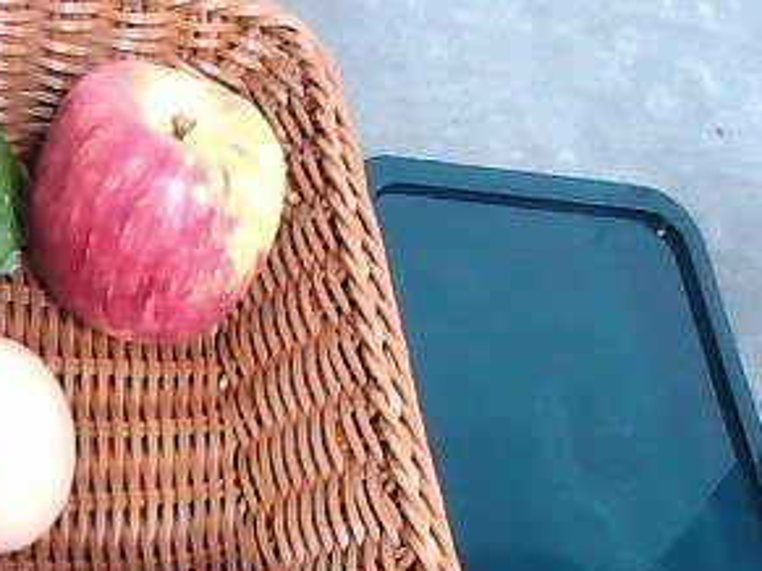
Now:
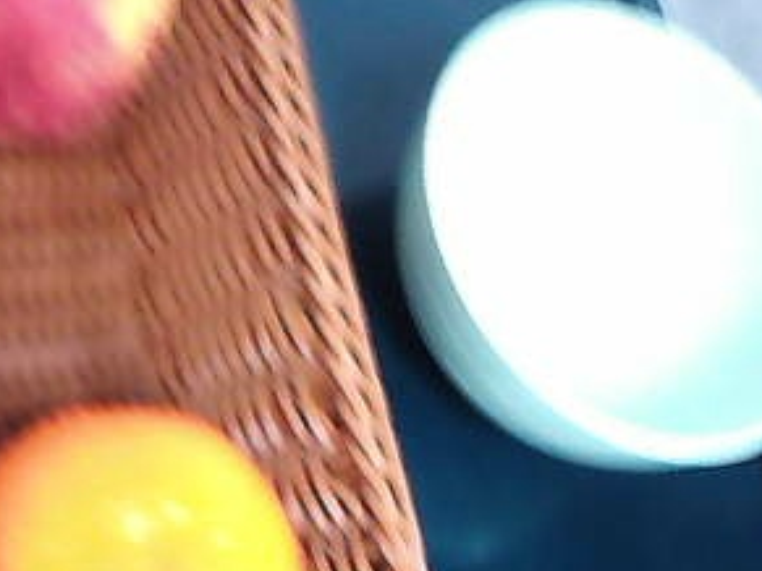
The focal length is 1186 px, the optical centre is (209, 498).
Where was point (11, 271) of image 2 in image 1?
[131, 451]
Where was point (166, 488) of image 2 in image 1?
out of view
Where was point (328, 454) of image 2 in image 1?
out of view
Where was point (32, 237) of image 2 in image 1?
[150, 423]
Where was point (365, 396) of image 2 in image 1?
out of view
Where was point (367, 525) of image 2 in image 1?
out of view
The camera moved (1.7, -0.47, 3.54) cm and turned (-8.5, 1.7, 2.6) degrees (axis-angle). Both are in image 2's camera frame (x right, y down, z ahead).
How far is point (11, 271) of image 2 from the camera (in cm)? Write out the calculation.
Same point in image 1: (131, 451)
Lens distortion: small
With the camera's turn undone = (131, 451) rotated by (8.5, -1.7, -2.6) degrees = (88, 277)
Disparity in x = 88 − 11 = 77 px
Pixels from centre = 88 − 209 = -121 px
Depth = (focal length × move right − pixels from centre × move ahead) ÷ disparity = (1186 × 1.7 − (-121) × 3.54) ÷ 77 = (2016.2 − (-428.34)) ÷ 77 = 2444.54 ÷ 77 = 31.7 cm
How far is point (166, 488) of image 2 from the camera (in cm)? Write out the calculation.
Same point in image 1: out of view, so can't triangulate
Depth ≈ 24.7 cm
